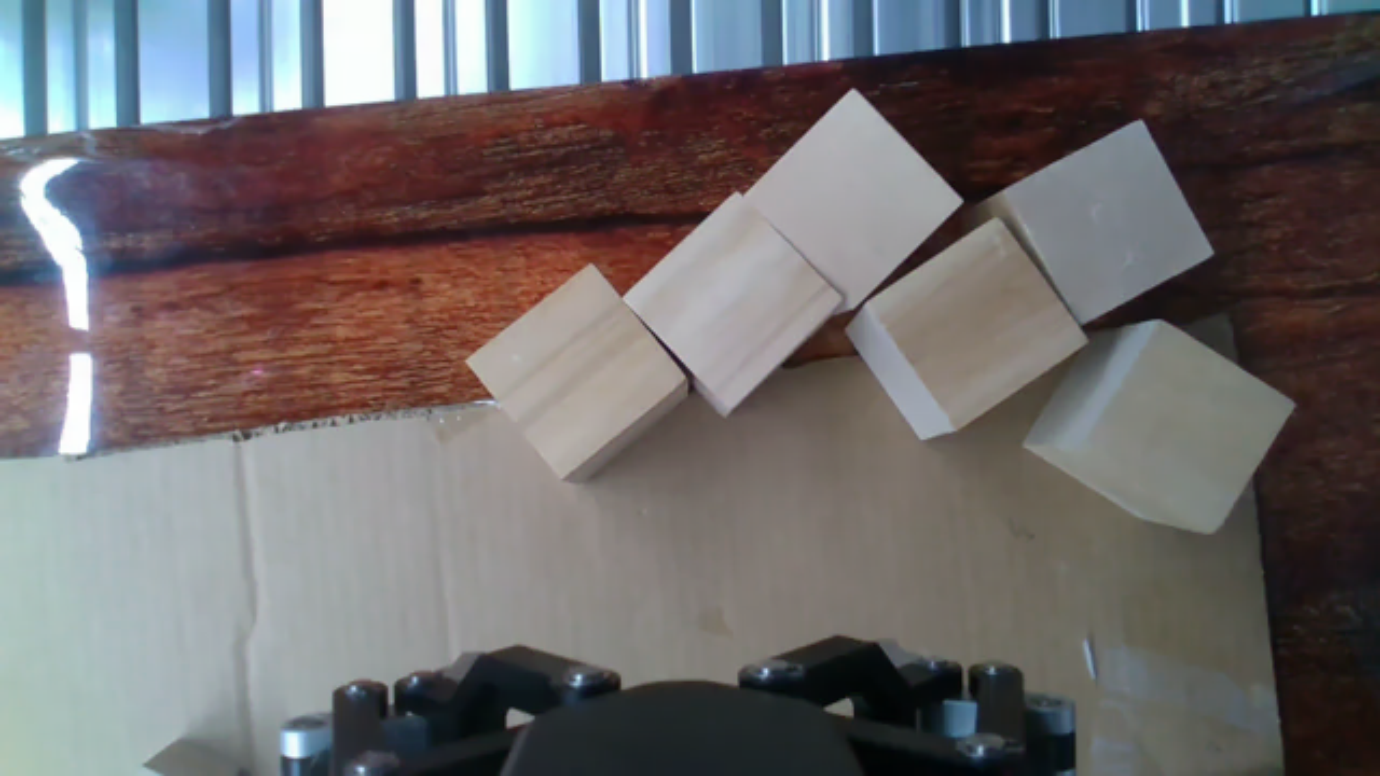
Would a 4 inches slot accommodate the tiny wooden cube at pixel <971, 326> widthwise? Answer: Yes.
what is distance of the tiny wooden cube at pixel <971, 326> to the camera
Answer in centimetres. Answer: ~36.5 centimetres.
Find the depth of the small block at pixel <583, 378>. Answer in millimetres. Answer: ~361 millimetres.
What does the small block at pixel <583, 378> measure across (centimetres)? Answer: ~5.9 centimetres.
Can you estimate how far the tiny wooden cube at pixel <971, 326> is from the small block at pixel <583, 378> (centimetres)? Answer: ~14.6 centimetres.
